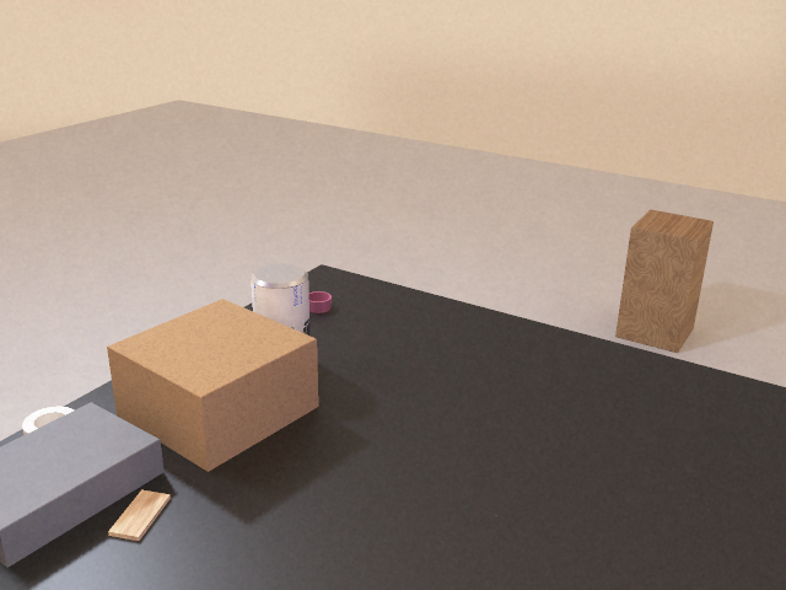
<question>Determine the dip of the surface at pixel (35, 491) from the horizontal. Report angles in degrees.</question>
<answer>0</answer>
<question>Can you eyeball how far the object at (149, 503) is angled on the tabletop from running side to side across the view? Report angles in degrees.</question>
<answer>77</answer>
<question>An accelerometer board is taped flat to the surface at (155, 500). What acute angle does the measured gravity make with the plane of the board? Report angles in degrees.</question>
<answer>89</answer>
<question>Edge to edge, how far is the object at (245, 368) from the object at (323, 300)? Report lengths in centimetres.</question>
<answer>16.7</answer>
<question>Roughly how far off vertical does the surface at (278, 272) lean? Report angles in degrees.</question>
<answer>90</answer>
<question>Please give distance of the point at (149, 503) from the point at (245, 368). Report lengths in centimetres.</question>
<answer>15.6</answer>
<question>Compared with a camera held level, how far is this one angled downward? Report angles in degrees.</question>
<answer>25</answer>
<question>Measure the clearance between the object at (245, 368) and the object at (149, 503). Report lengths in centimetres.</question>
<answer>4.9</answer>
